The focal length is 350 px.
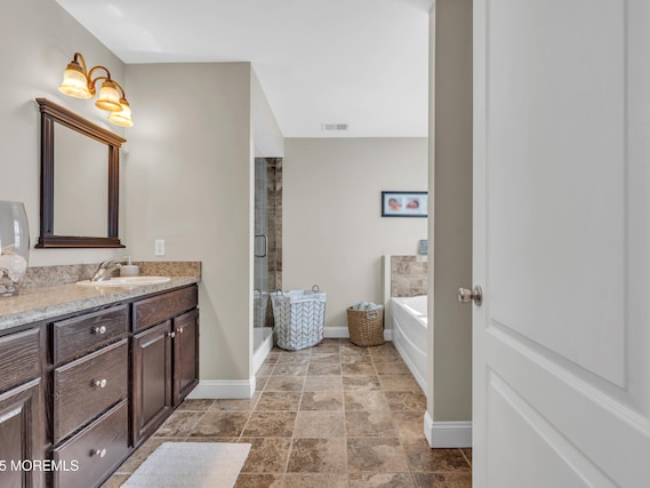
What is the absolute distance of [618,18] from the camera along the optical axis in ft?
1.68

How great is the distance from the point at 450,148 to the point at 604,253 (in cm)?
159

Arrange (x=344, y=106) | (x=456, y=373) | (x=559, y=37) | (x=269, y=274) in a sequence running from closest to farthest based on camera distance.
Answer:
(x=559, y=37), (x=456, y=373), (x=344, y=106), (x=269, y=274)

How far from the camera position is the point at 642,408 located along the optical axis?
472 mm

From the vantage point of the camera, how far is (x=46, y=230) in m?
1.91

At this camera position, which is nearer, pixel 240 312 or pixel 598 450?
pixel 598 450

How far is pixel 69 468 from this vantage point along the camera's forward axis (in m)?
1.29

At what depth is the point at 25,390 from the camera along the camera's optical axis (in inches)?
44.1

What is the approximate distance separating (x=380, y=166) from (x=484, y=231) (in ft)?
11.5

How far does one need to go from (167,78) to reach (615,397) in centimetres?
301

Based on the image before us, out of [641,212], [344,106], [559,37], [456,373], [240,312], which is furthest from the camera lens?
[344,106]

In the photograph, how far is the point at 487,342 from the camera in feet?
3.24

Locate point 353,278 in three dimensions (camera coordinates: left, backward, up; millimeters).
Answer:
(-363, -4374, -433)

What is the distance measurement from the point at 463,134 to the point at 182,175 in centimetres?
196

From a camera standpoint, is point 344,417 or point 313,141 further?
point 313,141

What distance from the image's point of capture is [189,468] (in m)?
1.80

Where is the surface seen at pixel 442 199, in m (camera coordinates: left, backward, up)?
(-0.68, -2.00, 0.26)

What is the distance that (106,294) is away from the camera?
5.07 feet

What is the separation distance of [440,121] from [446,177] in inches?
12.8

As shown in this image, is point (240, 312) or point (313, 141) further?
point (313, 141)

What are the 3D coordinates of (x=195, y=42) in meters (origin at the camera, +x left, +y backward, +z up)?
(0.87, -2.35, 1.36)

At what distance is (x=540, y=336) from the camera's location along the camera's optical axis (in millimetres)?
712

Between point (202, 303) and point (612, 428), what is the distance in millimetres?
2483
